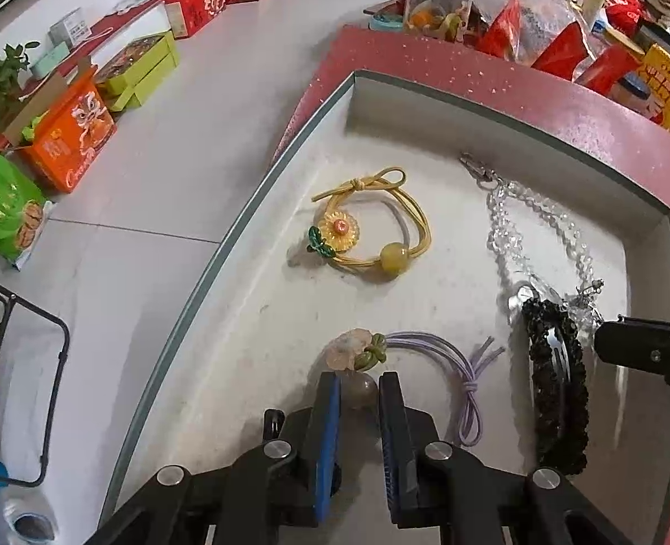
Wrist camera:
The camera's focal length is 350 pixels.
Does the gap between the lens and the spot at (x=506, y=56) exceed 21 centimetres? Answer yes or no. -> Yes
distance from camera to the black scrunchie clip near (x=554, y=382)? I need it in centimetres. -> 11.6 centimetres
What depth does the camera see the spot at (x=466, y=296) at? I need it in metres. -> 0.143 metres
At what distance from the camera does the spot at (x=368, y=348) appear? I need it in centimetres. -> 12.6 centimetres
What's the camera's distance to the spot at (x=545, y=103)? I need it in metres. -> 0.221 metres
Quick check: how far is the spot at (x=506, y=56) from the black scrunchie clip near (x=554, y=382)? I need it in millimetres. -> 509 millimetres
